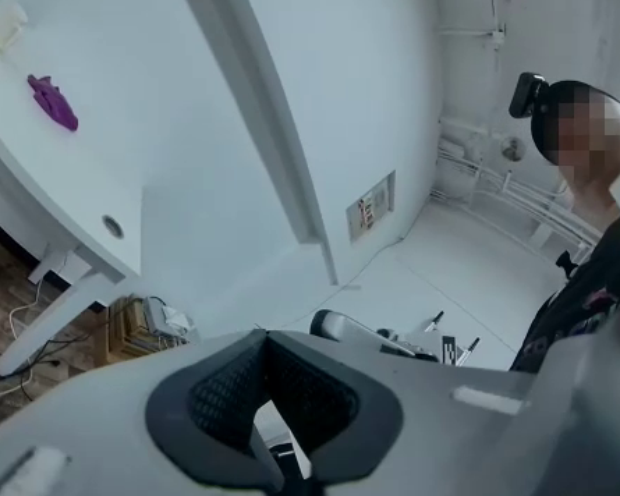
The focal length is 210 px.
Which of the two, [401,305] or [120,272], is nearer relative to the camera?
[120,272]

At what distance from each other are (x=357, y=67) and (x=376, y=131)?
42.3cm

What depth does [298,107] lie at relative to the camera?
0.807m

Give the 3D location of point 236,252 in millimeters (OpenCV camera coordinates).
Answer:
(-441, 34, 1219)

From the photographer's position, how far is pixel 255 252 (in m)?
1.320

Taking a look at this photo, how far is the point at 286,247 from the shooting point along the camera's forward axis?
4.837ft

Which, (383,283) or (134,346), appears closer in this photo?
(134,346)

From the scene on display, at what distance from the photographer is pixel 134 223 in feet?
1.452

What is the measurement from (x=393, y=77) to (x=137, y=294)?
1.982 m

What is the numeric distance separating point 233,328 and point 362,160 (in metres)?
1.548

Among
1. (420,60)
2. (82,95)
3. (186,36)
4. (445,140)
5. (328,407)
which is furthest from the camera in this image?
(445,140)

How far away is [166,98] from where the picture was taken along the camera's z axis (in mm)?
562

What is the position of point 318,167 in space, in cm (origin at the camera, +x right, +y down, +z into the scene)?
(5.3, -41.6, 106.6)

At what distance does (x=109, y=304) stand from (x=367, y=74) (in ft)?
6.262

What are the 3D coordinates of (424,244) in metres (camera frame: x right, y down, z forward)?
(1.214, -0.021, 2.199)

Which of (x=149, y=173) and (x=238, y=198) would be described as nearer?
(x=149, y=173)

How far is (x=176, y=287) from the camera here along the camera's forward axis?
3.524 ft

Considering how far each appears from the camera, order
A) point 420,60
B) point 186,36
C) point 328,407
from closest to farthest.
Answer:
point 328,407 → point 186,36 → point 420,60

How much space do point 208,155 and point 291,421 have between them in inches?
38.15

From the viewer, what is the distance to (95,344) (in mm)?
680

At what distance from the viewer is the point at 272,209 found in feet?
3.952

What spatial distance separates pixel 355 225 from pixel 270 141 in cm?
94.6

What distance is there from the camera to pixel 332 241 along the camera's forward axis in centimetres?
152.8
